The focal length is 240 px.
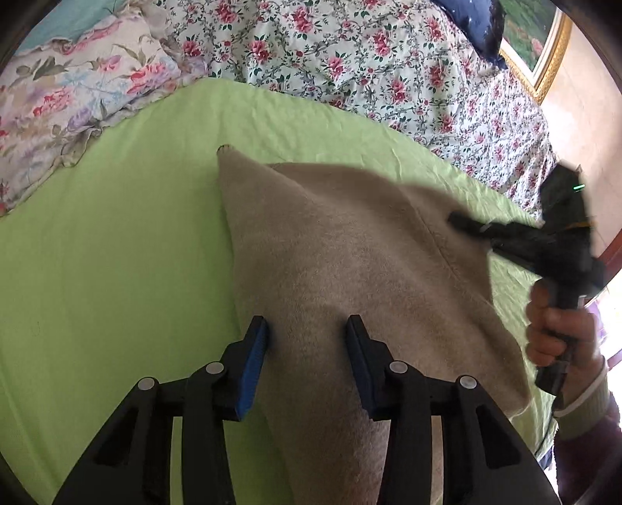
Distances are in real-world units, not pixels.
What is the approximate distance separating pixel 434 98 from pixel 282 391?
1.903 ft

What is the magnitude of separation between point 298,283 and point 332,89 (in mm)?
444

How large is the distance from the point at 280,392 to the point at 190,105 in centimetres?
37.4

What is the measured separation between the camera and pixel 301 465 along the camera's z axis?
0.087 m

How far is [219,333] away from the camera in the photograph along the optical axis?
15.4 cm

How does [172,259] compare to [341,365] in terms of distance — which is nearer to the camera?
[341,365]

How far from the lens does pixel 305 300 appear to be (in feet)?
0.394

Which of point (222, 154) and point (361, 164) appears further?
point (361, 164)

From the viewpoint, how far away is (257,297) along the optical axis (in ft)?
0.438

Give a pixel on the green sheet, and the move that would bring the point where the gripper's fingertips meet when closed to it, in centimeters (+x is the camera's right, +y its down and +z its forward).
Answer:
(117, 253), offset (-15.5, -4.1, 2.2)

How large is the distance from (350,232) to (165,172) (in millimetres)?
201

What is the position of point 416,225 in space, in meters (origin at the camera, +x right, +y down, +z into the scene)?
(0.100, -0.032, 0.201)

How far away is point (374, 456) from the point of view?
0.083 metres

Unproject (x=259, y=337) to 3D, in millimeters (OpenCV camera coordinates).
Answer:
(-20, 34, 100)

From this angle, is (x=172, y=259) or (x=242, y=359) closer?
(x=242, y=359)

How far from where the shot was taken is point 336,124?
36.8cm

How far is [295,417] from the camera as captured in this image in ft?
0.320

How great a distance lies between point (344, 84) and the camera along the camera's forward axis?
378 millimetres
